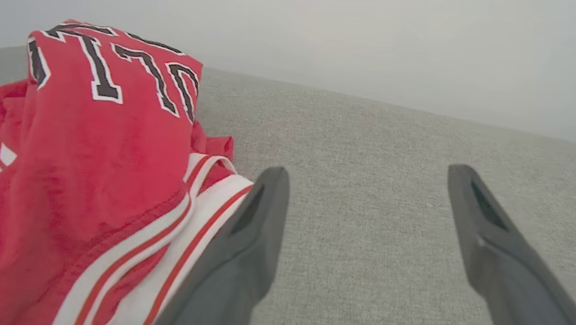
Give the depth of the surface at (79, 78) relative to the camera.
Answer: 21.1 cm.
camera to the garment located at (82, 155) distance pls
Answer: 19.6 cm.
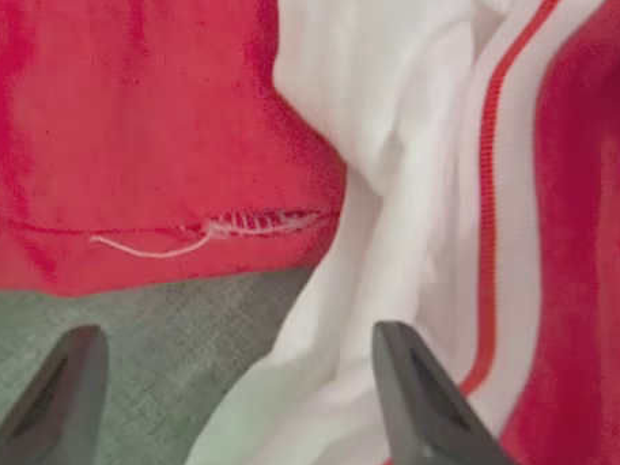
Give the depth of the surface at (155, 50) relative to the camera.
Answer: 15.3 cm.
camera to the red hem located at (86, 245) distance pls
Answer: 14.1 cm.
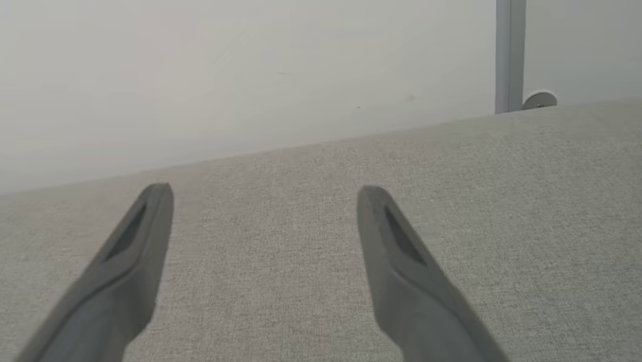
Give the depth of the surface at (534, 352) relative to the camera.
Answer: 24.6 cm.
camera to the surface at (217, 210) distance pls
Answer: 37.0 cm.
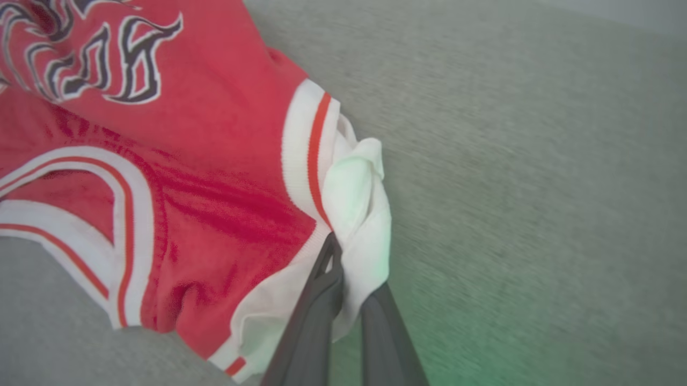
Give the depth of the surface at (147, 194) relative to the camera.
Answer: 14.7 cm.
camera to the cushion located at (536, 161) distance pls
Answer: 14.4 cm.
